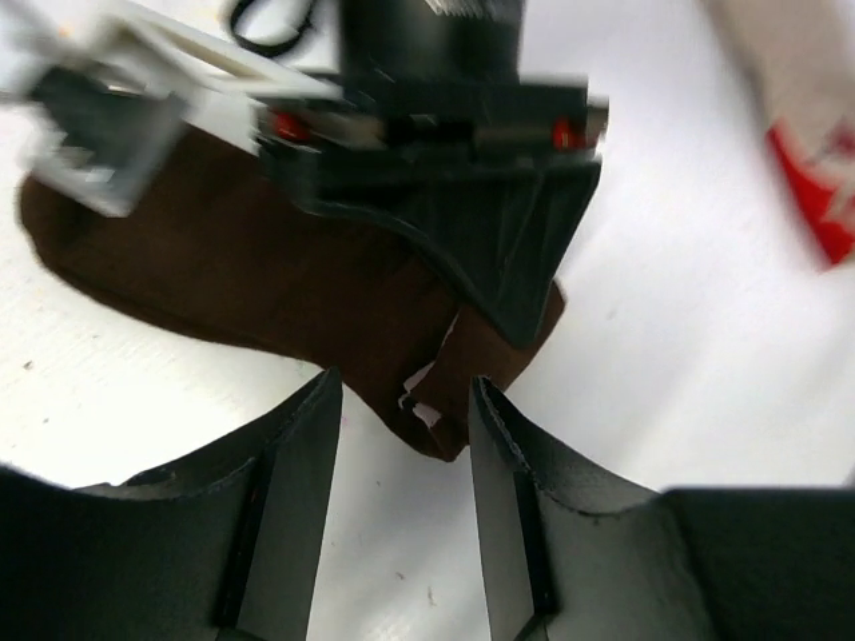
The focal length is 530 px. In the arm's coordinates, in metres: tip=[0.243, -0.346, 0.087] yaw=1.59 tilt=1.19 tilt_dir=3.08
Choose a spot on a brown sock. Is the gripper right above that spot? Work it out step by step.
Brown sock: pixel (215, 261)
Going straight down, the gripper lands at: (380, 415)
Offset right in the image: about -0.071 m
Offset up in the image: about 0.060 m
Image right, in the arm's axes = (cos(yaw), sin(yaw)) = (cos(1.59), sin(1.59)) = (-0.019, 1.000)
Image up, in the arm's axes = (-sin(yaw), cos(yaw)) = (-1.000, -0.019)
Move = offset right * image right + offset up * image up = -0.071 * (-0.019, 1.000) + 0.060 * (-1.000, -0.019) = (-0.059, -0.072) m
Target = tip + move = (0.243, -0.346) + (-0.059, -0.072) = (0.184, -0.418) m
Length of the move = sqrt((-0.059)^2 + (-0.072)^2) = 0.093 m
Lined up (within 0.02 m)? 0.093 >= 0.02, so no
